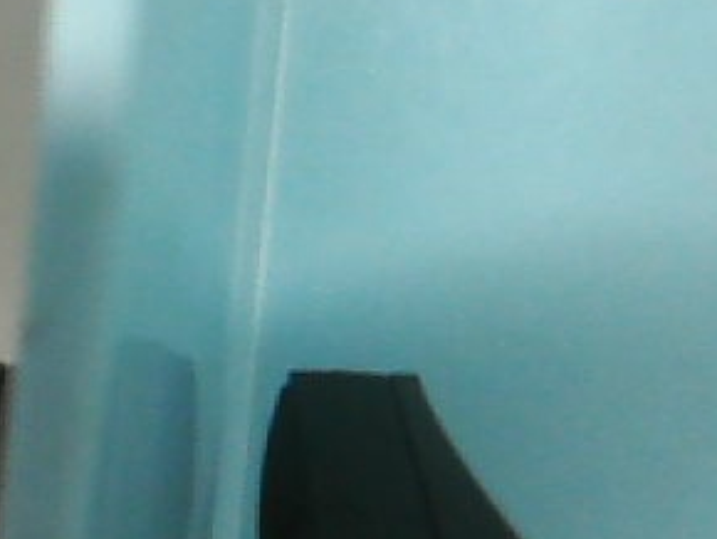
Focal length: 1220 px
Of pixel (710,466) and pixel (404,416), the one sitting further away is pixel (710,466).
The distance from pixel (710,466) to pixel (404,416) is 0.08 meters.
Taking depth into account, pixel (668,446) and pixel (488,414) are 0.02 meters apart.
